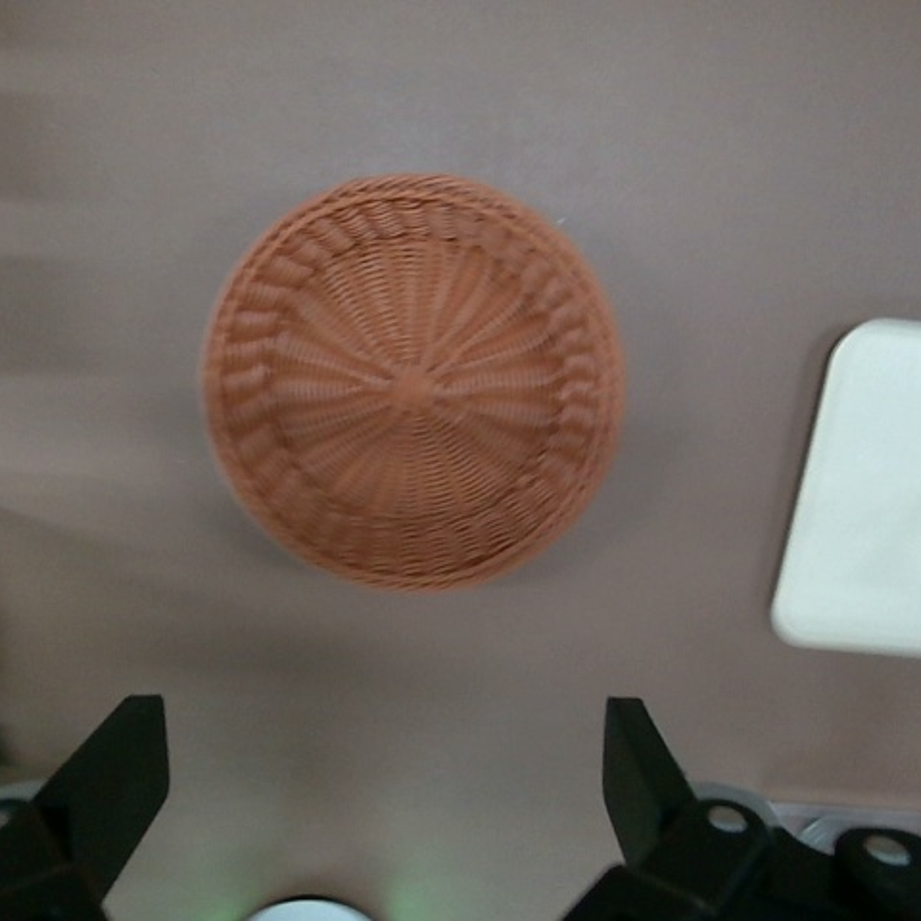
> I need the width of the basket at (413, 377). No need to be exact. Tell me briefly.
291mm or so.
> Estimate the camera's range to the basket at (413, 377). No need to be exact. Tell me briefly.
554mm, roughly.
